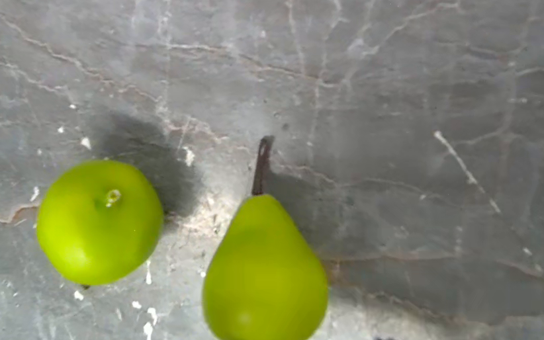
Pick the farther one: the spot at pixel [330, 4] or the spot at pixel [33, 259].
The spot at pixel [33, 259]
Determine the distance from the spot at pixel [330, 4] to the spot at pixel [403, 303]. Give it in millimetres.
Roughly 76 millimetres
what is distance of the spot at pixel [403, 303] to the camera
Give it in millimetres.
Roughly 124 millimetres
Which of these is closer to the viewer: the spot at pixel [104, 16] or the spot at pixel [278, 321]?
The spot at pixel [278, 321]
